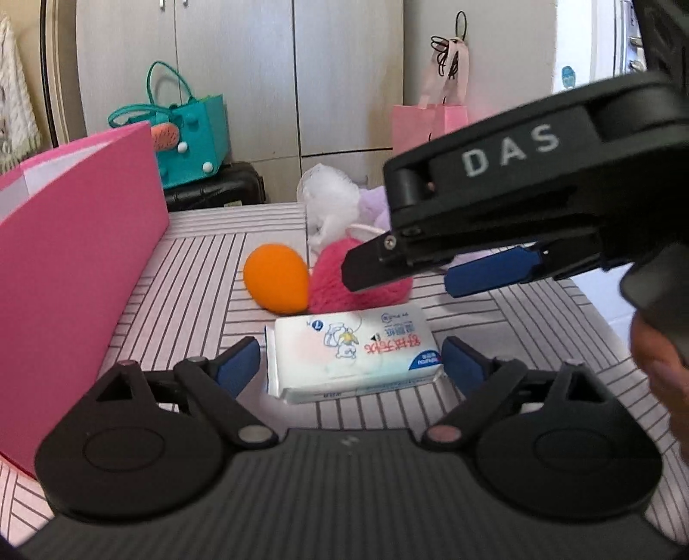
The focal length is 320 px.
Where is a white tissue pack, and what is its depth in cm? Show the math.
Pixel: (351, 355)
Endpoints: (347, 311), (356, 395)
Span in the image = √((356 − 347)² + (395 − 311)²) = 84 px
Real span ≈ 4.2 cm
Depth = focal length × real span ÷ span in the image = 320 × 4.2 ÷ 84 = 16.0 cm
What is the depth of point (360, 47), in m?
0.828
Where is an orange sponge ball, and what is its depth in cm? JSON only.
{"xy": [275, 278], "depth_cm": 18.1}
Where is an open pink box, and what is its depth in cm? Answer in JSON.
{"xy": [72, 258], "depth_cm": 13.3}
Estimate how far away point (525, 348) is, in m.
0.173
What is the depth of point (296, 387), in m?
0.135
